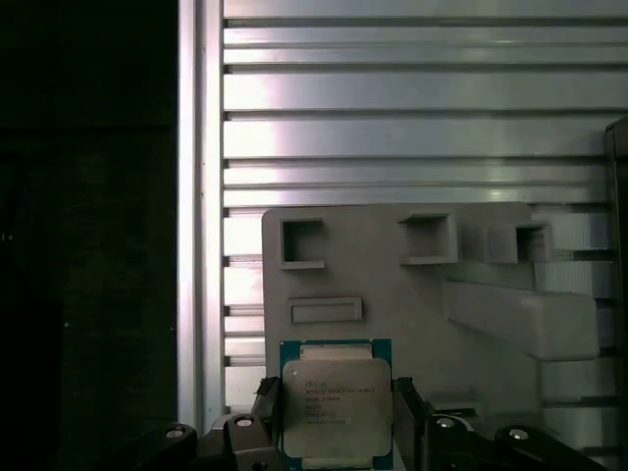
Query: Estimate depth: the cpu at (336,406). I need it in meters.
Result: 0.150 m
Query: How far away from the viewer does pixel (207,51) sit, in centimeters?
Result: 32.2 cm
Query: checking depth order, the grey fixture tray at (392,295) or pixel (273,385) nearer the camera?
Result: pixel (273,385)
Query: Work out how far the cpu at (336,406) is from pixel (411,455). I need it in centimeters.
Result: 3.9 cm
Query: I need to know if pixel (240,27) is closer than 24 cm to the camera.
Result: no
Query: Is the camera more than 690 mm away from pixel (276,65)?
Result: no
